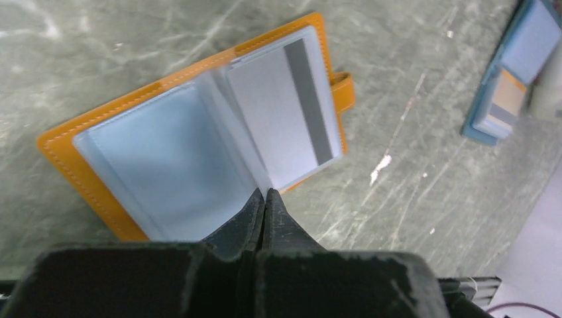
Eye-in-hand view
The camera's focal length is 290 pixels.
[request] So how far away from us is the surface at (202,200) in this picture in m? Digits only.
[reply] 0.166
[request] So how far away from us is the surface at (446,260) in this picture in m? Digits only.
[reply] 0.441
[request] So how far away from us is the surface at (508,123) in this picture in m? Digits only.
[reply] 0.345
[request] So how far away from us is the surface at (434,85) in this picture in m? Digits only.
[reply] 0.265
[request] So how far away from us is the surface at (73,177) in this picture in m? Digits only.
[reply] 0.133
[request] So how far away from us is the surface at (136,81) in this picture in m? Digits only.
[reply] 0.136
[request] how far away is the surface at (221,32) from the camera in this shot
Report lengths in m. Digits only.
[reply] 0.149
